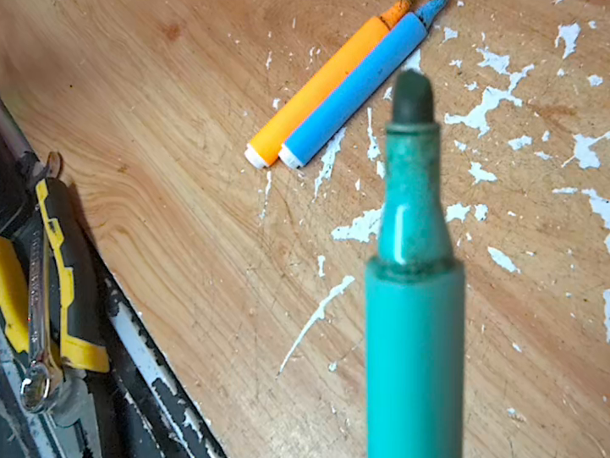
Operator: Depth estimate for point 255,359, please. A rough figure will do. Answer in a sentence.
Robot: Relative to the camera, point 255,359 sits at a depth of 28 centimetres.
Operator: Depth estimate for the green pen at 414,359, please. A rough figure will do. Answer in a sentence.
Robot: Relative to the camera, the green pen at 414,359 sits at a depth of 7 centimetres.
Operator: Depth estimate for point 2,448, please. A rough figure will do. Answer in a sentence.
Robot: Relative to the camera, point 2,448 sits at a depth of 33 centimetres.
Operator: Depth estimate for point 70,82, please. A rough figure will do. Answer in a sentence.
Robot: Relative to the camera, point 70,82 sits at a depth of 43 centimetres.
